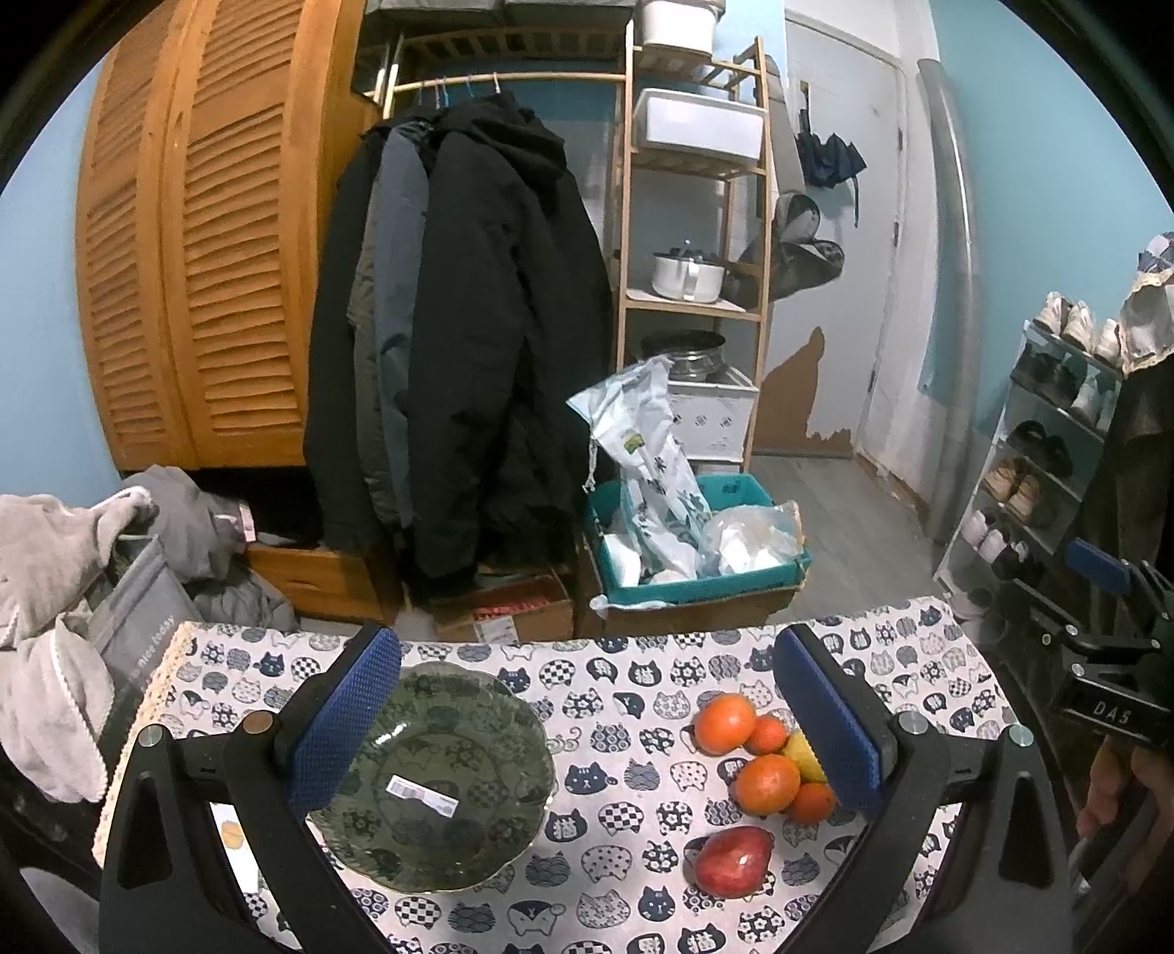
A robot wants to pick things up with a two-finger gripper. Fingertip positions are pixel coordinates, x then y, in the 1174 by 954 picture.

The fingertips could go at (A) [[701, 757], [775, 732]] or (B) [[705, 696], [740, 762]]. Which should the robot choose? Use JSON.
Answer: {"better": "B", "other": "slips"}

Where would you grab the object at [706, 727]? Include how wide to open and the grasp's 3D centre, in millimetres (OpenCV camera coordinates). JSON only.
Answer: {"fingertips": [[690, 711], [756, 743]], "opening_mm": 78, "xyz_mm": [140, 234, 395]}

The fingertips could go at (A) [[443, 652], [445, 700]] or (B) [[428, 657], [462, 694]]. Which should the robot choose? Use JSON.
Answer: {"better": "B", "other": "off_balance"}

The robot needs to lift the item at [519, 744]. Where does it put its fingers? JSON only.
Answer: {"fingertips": [[483, 729], [551, 710]]}

